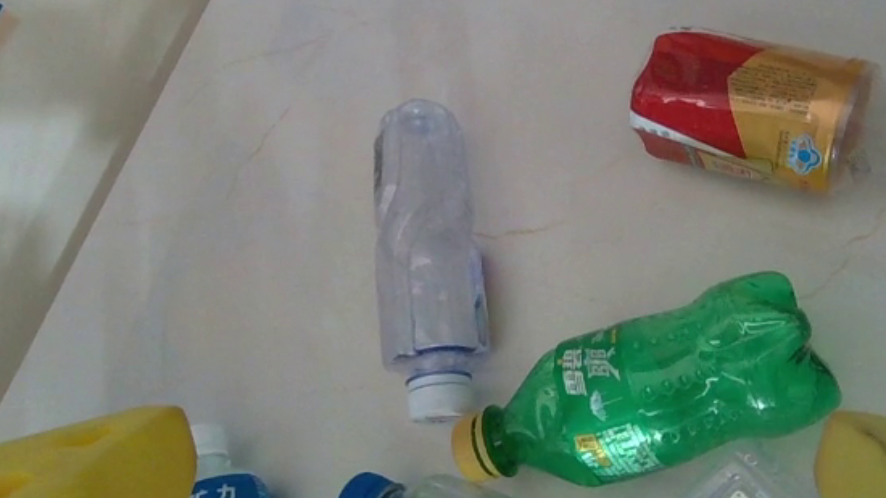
Teleop check — nudging the hand 2.8 inches forward, would it still be short of the green bottle at pixel x=678, y=384? Answer yes or no. yes
Tell me whether the green bottle at pixel x=678, y=384 is left or right of the end effector. right
Looking at this frame, should the TCP go left to align with the red-and-gold bottle at pixel x=749, y=115? Answer yes or no. no
How much reach is still needed along the approach axis to get level with the red-and-gold bottle at pixel x=749, y=115? about 7.3 inches
